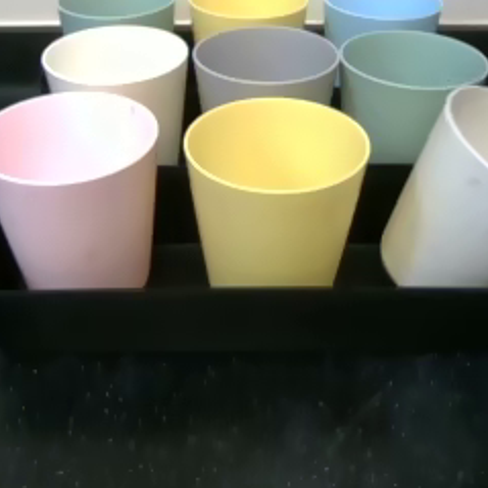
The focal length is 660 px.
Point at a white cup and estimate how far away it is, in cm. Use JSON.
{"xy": [480, 221], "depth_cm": 25.2}
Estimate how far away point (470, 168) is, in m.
0.25
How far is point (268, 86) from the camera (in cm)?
31.6
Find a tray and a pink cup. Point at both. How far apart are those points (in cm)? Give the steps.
Tray: pixel (362, 313), depth ≈ 27.1 cm
Pink cup: pixel (62, 148), depth ≈ 30.5 cm
Gap in the image plane ≈ 14.9 cm
Depth gap = 30.5 - 27.1 = 3.4 cm
Distance = √(gap in the image plane² + depth gap²) = √(14.9² + 3.4²) = 15.3 cm
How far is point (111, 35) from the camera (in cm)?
36.6
